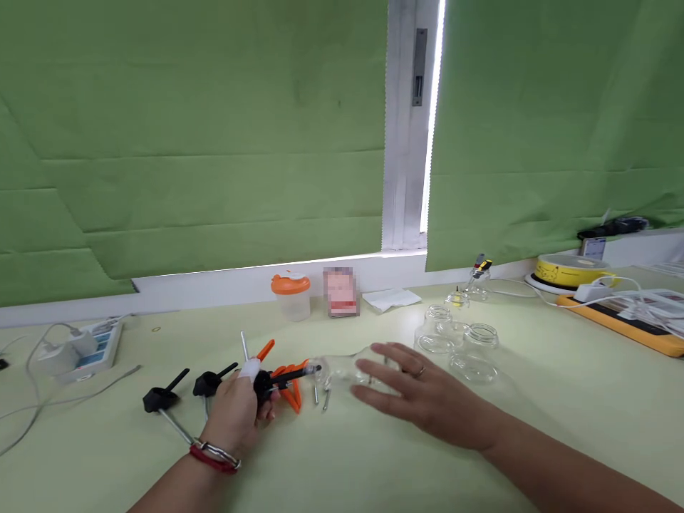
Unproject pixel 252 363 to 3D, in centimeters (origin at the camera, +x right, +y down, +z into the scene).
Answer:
(-12.6, 19.9, 31.9)

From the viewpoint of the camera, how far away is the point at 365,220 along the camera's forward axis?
1.951ft

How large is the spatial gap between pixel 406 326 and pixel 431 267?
0.271 metres

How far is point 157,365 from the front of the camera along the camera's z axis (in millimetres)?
459

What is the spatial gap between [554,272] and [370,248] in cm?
53.5

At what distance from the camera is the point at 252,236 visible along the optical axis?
22.55 inches

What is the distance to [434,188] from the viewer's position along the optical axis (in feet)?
1.995

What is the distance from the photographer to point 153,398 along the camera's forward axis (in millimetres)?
344

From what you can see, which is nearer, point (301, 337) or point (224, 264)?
point (301, 337)

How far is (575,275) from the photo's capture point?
0.631 m

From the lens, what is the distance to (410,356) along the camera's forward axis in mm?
247

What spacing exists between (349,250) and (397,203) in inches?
9.49

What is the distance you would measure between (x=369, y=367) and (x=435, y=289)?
541 mm

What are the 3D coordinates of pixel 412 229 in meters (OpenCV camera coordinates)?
(0.225, -0.115, 0.726)

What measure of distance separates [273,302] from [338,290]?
0.564ft

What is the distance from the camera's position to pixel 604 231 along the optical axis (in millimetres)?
780

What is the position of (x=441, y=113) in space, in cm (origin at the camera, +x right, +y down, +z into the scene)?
(24.4, -46.5, 55.7)

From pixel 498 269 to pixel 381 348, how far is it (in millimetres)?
704

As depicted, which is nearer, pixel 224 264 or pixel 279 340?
pixel 279 340

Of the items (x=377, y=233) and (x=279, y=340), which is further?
(x=377, y=233)

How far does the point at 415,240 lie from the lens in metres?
0.744
